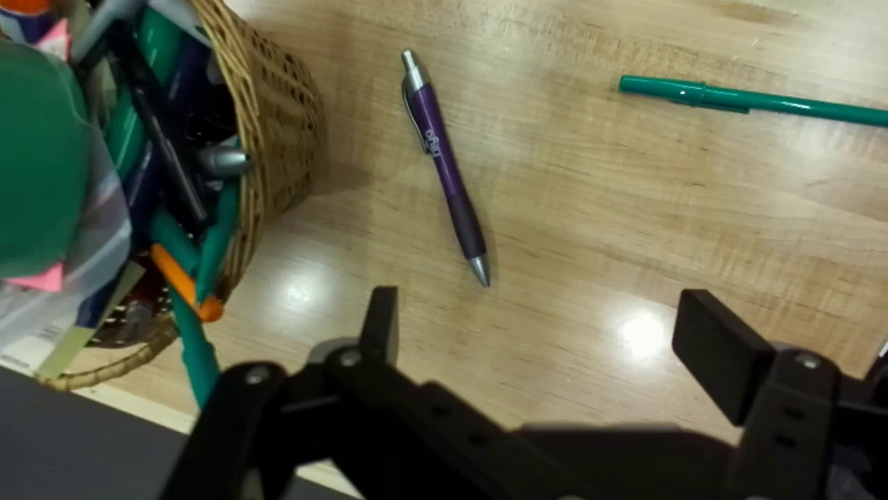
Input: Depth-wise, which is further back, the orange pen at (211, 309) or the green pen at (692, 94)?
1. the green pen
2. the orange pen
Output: 1.
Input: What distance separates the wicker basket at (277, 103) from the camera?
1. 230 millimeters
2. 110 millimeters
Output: 1.
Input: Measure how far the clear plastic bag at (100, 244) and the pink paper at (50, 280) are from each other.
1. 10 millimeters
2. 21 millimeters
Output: 2.
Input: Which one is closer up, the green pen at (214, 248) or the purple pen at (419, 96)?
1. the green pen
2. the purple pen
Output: 1.
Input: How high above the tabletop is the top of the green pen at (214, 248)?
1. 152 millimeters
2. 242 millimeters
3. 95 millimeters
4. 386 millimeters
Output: 1.
